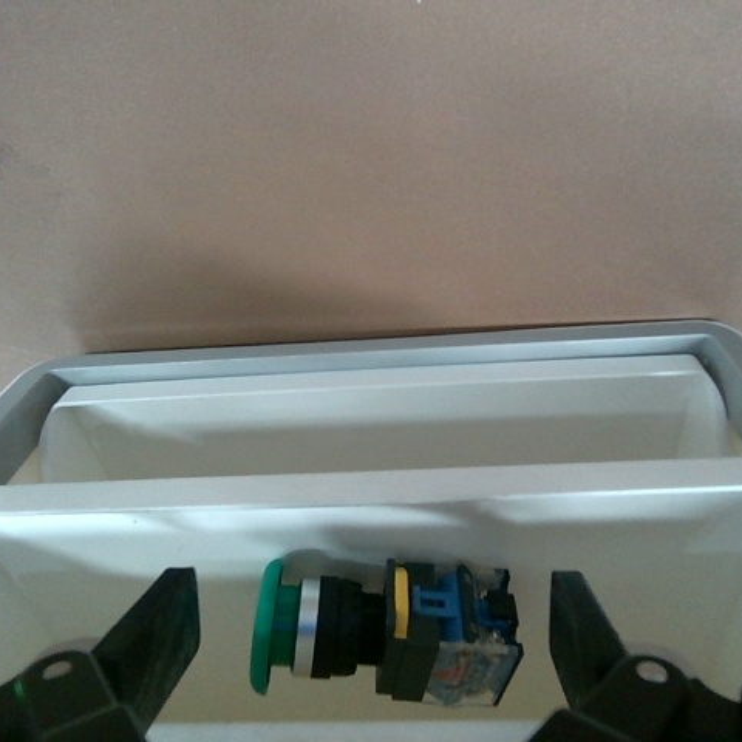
**Tell me the sideways offset of the green-capped pushbutton located at [331, 626] relative to the end effector. Use centimeters. Just the number. Count right as positive.**
-1.3

**you're the gripper. is the shallow white tray-like drawer located at [377, 487] less than 4.4cm from your fingertips? (Y/N)**
Y

**What's the tool-frame vertical offset between the gripper's line and the green-capped pushbutton located at [331, 626]? Use centimeters. Just the number. Count up as positive.**
-1.1

**How far forward must the end effector still travel before its fingertips come level with the green-capped pushbutton located at [331, 626]? Use centimeters. Just the number.**
0.8

